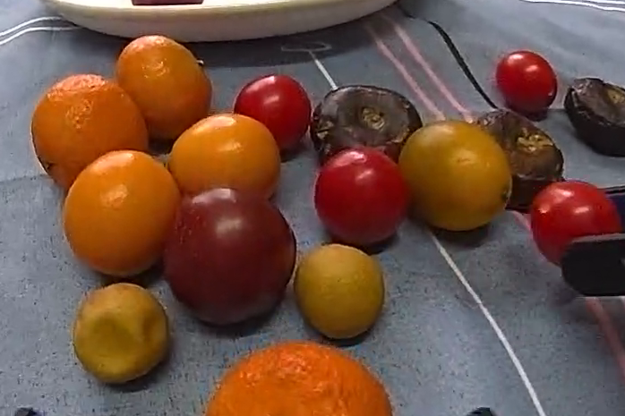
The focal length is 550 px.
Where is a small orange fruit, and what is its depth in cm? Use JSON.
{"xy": [118, 211], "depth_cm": 15.6}
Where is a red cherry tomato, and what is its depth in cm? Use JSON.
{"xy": [362, 195], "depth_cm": 16.5}
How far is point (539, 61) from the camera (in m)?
0.217
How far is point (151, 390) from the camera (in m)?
0.151
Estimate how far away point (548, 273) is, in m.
0.170
